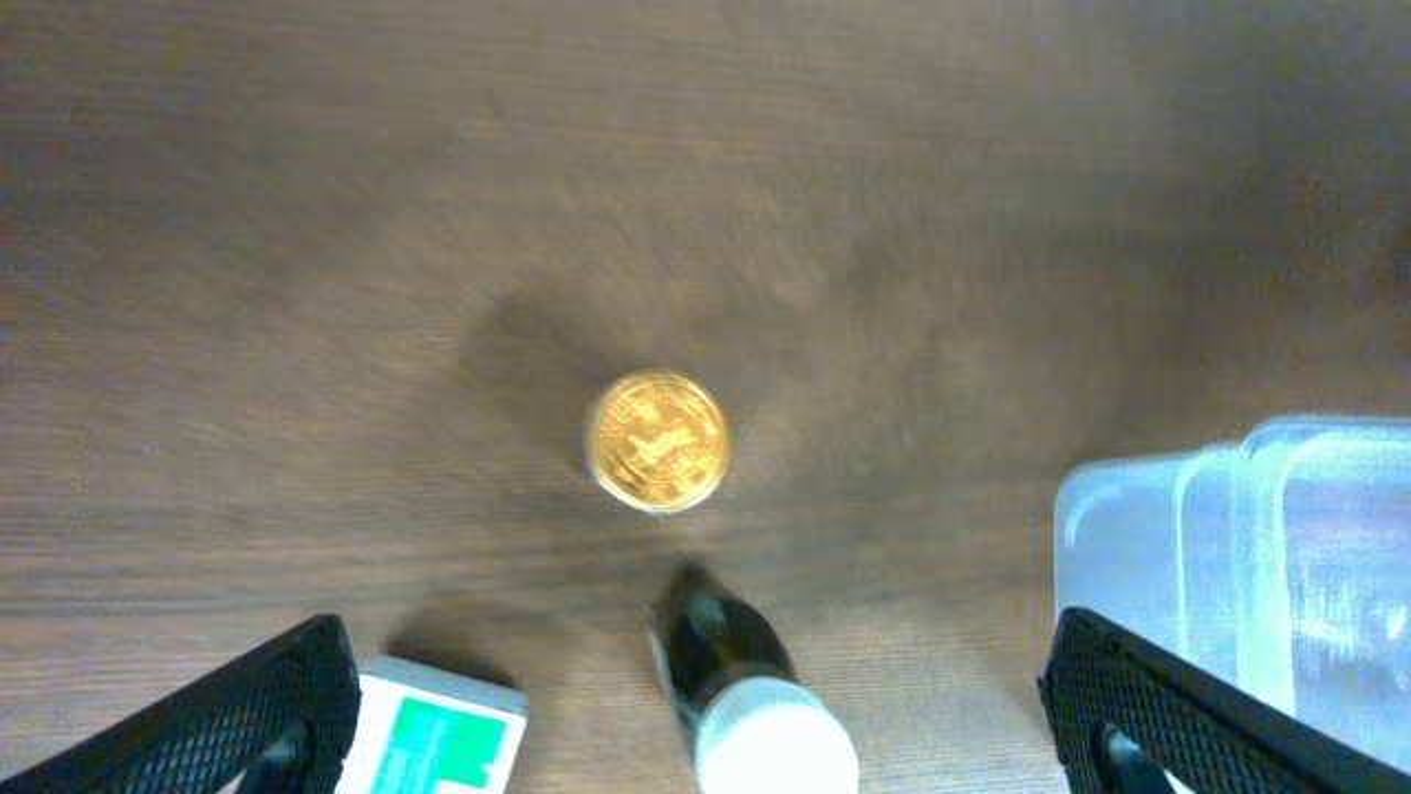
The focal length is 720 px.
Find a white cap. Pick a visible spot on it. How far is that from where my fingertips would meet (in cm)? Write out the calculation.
Where the fingertips would meet: pixel (701, 652), depth ≈ 9.5 cm
White cap: pixel (772, 739), depth ≈ 14.1 cm
Forward = object depth - fingertip depth = 14.1 - 9.5 = 4.6 cm
Right of the fingertips ≈ 1.4 cm
Down from the fingertips ≈ 3.4 cm
Distance = √(forward² + right² + down²) = √(4.6² + 1.4² + 3.4²) = 5.9 cm
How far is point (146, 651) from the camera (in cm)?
22.6
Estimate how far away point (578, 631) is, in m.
0.244
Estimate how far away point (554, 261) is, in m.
0.261
